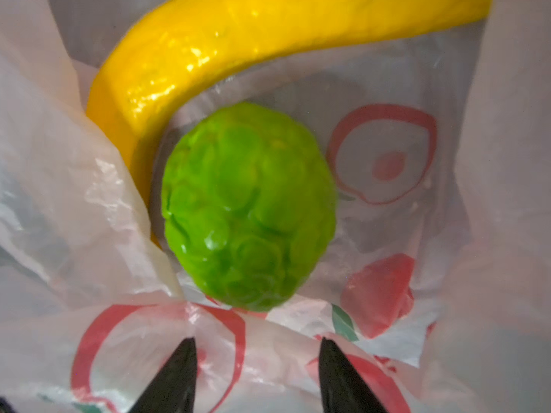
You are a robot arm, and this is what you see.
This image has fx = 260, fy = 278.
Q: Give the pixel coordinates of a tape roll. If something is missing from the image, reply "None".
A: None
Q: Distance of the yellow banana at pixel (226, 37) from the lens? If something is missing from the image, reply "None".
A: It's about 8 centimetres away.
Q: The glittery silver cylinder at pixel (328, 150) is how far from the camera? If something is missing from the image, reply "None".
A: None
